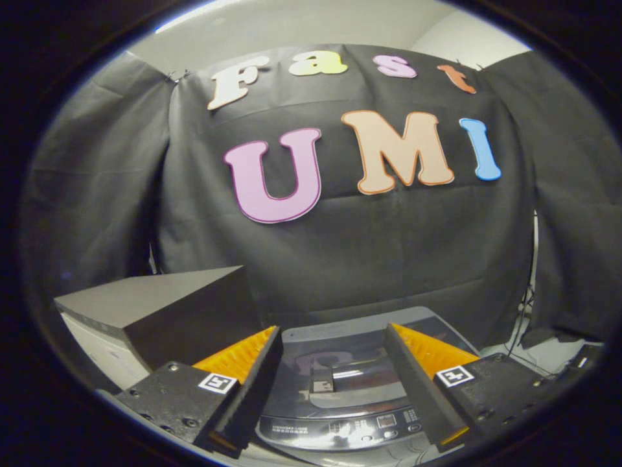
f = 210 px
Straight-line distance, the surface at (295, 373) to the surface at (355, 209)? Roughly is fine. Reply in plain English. Roughly 482 millimetres.
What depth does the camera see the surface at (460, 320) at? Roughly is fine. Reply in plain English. 591 millimetres, roughly.
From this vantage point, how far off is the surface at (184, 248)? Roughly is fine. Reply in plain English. Maybe 630 millimetres.
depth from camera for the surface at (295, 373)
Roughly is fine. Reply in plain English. 310 millimetres from the camera.
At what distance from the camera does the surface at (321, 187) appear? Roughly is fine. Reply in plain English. 564 millimetres, roughly.
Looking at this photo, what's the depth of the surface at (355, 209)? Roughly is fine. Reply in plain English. Somewhere near 572 millimetres.
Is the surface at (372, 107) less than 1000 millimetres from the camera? Yep.
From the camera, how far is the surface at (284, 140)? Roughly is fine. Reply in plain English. I'd say 554 millimetres.
